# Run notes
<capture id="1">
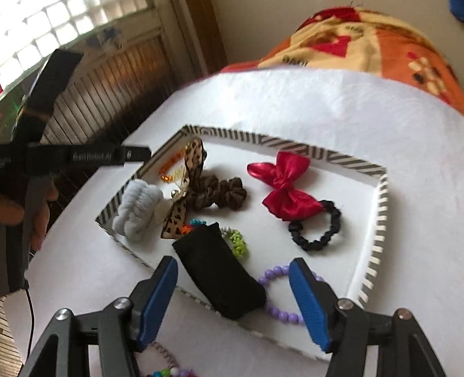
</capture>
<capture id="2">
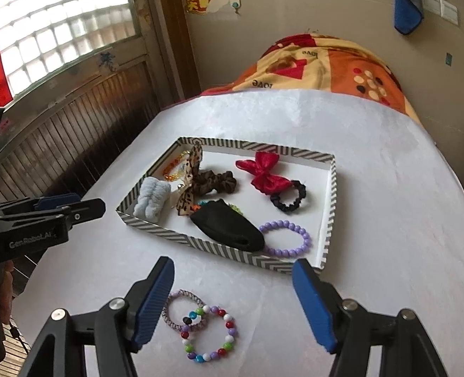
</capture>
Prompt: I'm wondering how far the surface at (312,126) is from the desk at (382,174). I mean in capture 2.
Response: roughly 18.0 cm

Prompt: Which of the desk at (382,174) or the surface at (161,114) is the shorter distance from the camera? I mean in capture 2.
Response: the desk at (382,174)

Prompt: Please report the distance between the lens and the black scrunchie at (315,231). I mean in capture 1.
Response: roughly 22.1 cm

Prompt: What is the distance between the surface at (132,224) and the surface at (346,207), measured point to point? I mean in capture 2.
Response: roughly 35.1 cm

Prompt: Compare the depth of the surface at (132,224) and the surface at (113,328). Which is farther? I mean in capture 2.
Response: the surface at (132,224)

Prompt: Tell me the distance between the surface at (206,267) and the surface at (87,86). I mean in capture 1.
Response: roughly 53.0 cm

